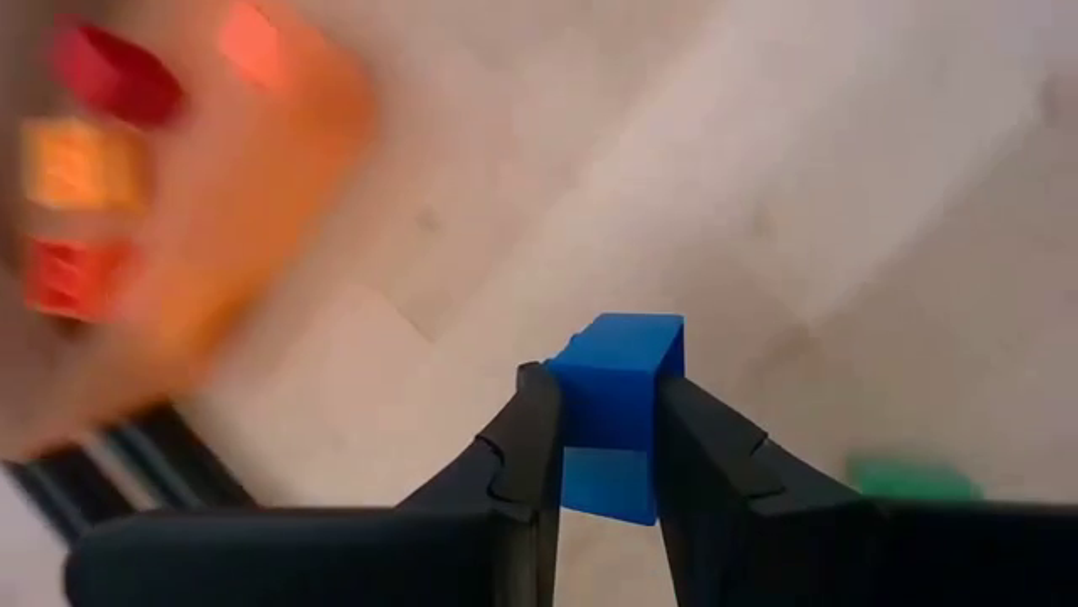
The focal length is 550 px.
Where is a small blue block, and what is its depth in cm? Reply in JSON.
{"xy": [627, 353], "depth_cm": 10.2}
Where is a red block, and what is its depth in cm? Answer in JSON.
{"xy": [118, 78], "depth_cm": 20.1}
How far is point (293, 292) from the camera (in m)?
0.227
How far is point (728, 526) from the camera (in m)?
0.060
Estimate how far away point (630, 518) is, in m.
0.105
